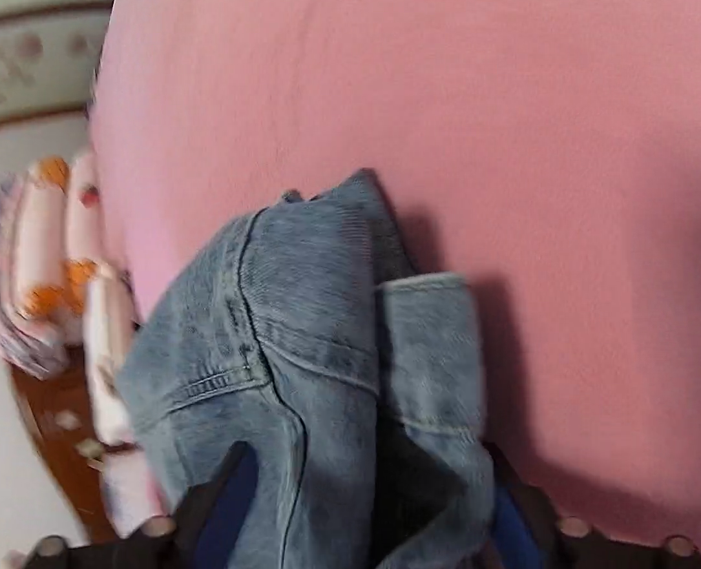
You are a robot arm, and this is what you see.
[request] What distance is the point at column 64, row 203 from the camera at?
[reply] Approx. 110.6 cm.
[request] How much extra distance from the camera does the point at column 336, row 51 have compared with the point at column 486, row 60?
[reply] Approx. 4.6 cm.
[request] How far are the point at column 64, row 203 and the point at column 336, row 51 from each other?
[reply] Approx. 140.2 cm.
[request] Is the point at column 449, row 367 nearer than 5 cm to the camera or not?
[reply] No.
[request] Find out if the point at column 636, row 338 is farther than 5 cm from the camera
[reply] Yes.
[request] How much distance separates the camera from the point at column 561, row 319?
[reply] Approx. 9.2 cm.
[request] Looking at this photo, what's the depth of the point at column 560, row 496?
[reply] Approx. 9.6 cm.
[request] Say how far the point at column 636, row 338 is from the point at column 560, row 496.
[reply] Approx. 5.6 cm.
